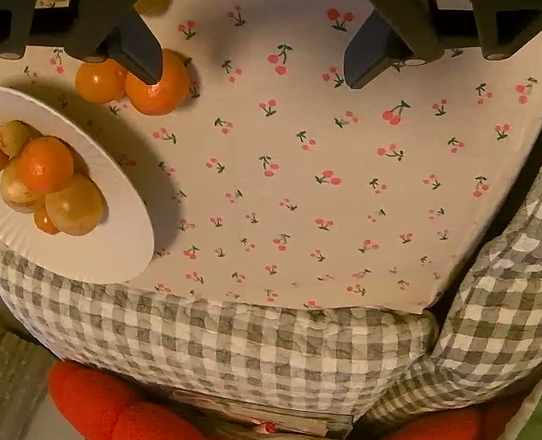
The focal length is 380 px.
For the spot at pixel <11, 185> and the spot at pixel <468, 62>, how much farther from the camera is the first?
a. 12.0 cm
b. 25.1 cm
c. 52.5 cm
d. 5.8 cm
d
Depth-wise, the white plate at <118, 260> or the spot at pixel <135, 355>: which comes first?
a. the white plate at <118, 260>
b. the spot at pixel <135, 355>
a
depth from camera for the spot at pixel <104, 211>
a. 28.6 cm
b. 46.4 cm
a
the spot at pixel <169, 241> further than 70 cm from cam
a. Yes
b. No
b
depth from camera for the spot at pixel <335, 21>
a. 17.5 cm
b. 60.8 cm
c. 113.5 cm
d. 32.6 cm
a
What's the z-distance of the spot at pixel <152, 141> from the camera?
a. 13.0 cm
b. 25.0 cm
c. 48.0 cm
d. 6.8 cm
b
